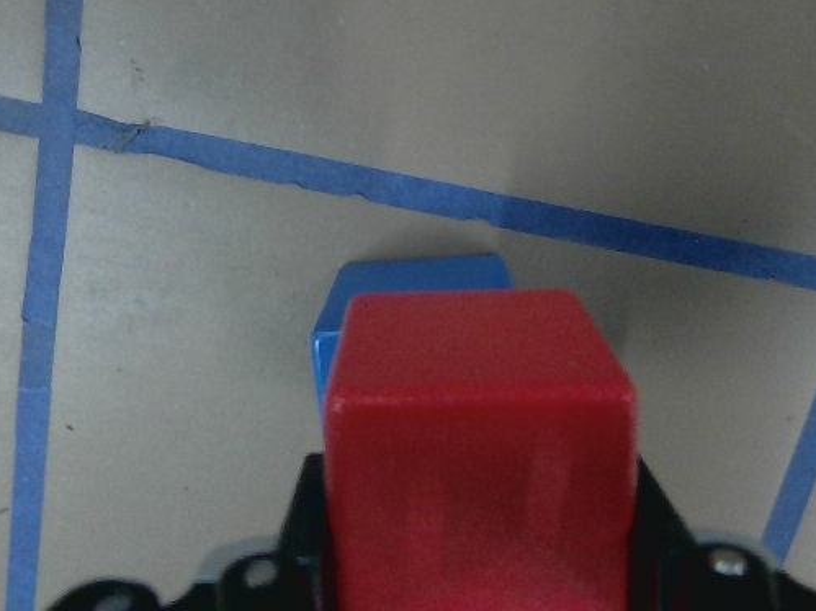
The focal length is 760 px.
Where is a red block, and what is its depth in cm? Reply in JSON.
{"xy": [481, 454], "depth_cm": 12.1}
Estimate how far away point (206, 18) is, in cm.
20.6
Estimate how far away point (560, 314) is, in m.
0.151
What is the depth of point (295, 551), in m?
0.118
